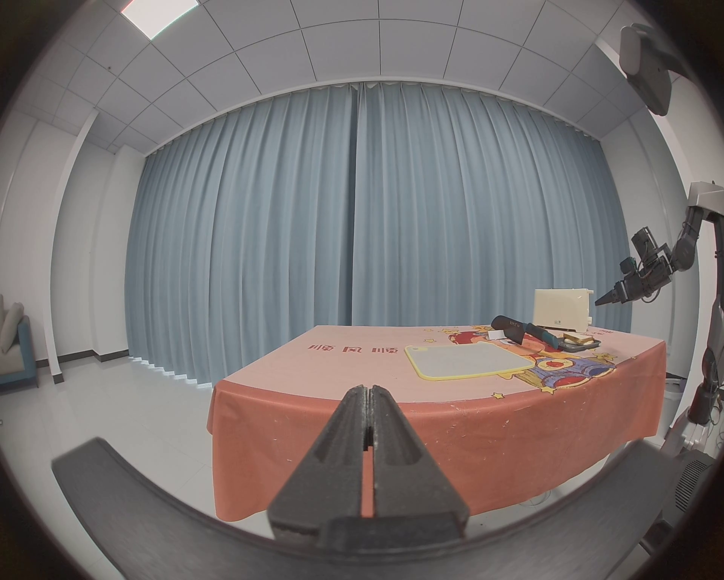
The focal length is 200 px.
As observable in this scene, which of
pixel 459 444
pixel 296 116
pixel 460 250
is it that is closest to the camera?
pixel 459 444

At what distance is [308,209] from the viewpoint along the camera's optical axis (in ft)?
4.415

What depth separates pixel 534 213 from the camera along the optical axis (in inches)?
46.58

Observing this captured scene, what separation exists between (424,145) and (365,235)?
2.868 feet

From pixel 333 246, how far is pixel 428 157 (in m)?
0.992

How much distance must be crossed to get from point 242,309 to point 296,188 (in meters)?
1.022

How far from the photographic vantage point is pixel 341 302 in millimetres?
1295

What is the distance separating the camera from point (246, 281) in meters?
1.410

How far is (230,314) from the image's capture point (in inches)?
55.95

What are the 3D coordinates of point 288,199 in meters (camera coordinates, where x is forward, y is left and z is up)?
(1.353, 0.546, 0.682)

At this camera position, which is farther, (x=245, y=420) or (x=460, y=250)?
(x=460, y=250)

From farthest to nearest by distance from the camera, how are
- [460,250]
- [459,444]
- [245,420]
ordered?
[460,250] → [245,420] → [459,444]

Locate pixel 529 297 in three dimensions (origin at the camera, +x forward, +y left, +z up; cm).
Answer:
(121.6, -128.6, -5.9)

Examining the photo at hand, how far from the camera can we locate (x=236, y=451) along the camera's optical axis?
224mm

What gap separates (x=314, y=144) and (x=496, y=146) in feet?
4.926

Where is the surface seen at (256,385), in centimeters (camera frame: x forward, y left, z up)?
(27.6, 16.9, -15.4)

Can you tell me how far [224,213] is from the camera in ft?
4.698

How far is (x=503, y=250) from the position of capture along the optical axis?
1.231m

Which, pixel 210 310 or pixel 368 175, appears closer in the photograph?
pixel 368 175

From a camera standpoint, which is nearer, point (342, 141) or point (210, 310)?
point (342, 141)

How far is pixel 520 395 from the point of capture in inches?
8.56

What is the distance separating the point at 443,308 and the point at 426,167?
3.397 feet

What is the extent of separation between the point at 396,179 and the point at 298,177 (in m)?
0.738
